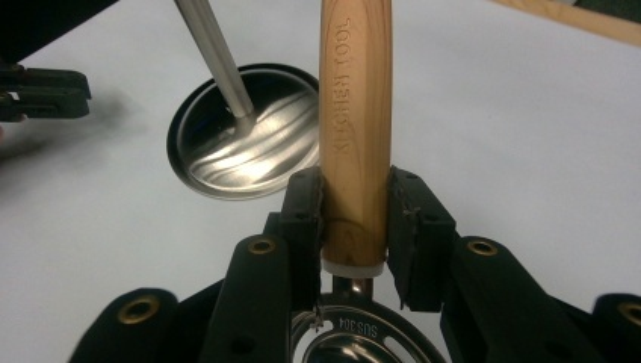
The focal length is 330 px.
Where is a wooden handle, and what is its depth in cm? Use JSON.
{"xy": [354, 18], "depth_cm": 9.3}
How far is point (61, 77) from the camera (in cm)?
26.6
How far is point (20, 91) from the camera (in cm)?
24.6
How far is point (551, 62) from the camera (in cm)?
28.5
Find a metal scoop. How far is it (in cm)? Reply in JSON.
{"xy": [241, 141], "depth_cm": 27.6}
